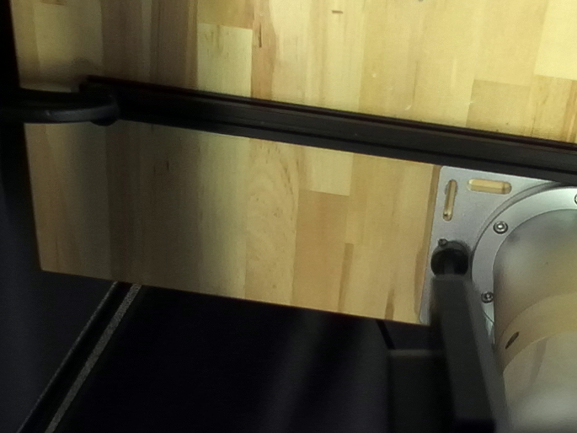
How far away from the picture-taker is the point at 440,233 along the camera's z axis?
2.009 ft

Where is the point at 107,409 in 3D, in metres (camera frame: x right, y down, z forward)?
(-0.176, 0.189, 0.873)

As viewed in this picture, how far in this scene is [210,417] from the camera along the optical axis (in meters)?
0.872

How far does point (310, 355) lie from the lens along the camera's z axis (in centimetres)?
94.5

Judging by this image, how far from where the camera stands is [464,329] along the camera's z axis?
0.402ft

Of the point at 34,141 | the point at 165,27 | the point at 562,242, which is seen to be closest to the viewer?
the point at 562,242

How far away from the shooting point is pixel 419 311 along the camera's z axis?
65.2 cm

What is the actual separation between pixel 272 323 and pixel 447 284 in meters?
0.849

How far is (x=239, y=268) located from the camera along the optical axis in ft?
2.176

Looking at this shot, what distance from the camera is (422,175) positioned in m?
0.601

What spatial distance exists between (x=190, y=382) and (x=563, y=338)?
1.757ft

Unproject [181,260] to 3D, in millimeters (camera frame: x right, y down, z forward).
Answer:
(-78, 34, 668)

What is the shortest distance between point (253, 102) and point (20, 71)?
0.156 meters

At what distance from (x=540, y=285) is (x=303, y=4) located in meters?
0.226

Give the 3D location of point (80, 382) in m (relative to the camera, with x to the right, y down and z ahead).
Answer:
(-0.206, 0.166, 0.897)

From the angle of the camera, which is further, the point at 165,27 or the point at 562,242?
the point at 165,27

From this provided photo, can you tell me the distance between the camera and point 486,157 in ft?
1.886

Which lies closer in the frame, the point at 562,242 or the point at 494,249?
the point at 562,242

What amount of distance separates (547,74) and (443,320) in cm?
46.4

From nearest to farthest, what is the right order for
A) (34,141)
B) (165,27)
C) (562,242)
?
(562,242) → (165,27) → (34,141)

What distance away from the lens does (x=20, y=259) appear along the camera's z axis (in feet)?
2.622

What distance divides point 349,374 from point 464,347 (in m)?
0.821
